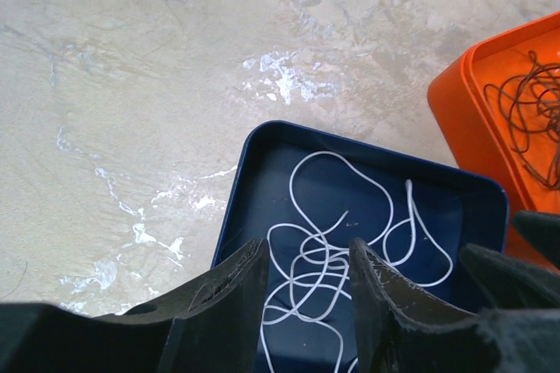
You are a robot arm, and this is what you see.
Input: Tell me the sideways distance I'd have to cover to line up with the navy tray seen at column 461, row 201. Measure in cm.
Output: right: 12.3 cm
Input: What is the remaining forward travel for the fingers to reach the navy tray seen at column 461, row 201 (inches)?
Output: 4.0 in
